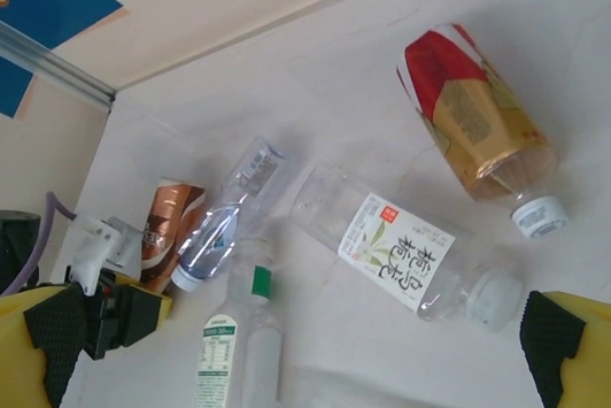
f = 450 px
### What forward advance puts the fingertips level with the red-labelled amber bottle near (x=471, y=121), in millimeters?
Around 228 mm forward.

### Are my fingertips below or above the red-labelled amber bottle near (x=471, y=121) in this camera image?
The fingertips appear below the red-labelled amber bottle near (x=471, y=121) in the camera image.

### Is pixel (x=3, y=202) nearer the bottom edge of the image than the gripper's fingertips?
No.

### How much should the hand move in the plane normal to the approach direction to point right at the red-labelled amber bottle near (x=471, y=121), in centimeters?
The gripper should go 12.1 cm to the right and 5.4 cm down.

